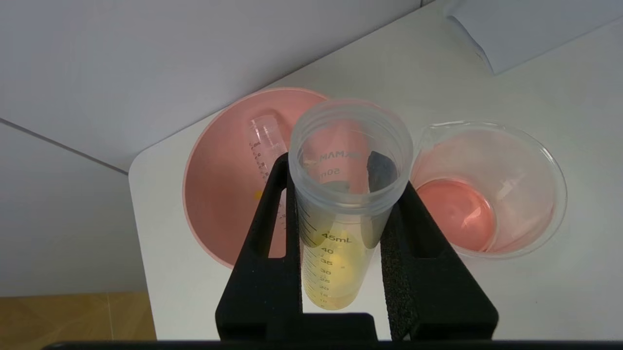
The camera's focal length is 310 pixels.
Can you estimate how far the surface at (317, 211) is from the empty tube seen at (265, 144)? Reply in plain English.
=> About 0.19 metres, straight-line.
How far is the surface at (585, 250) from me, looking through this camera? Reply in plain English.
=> Looks like 0.24 metres.
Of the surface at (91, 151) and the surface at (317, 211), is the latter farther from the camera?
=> no
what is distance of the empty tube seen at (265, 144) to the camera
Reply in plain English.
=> Close to 0.27 metres.
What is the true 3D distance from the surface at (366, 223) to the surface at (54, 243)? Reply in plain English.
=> Close to 0.56 metres.
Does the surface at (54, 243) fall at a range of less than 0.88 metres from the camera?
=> yes
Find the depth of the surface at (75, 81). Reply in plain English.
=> Somewhere near 0.26 metres.
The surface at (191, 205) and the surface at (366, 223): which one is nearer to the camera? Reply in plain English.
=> The surface at (366, 223) sits closer.
